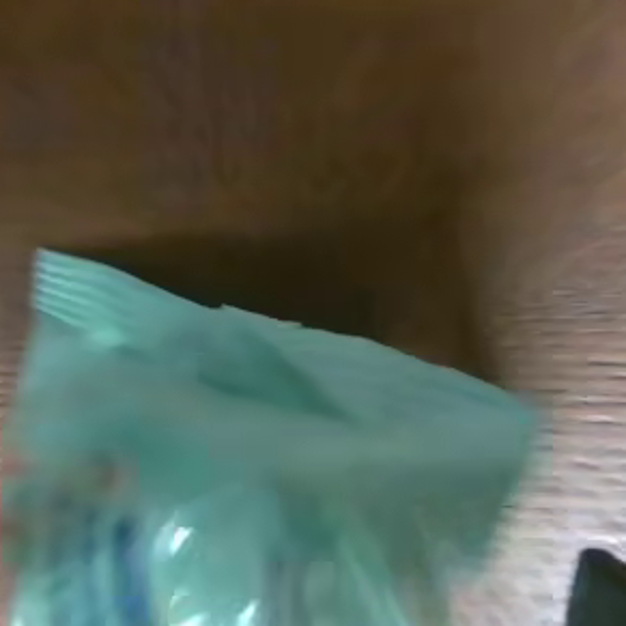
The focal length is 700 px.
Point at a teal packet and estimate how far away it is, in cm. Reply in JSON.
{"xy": [259, 459], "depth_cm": 10.4}
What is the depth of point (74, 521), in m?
0.114
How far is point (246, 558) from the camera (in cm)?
10.4
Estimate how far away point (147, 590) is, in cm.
10.9
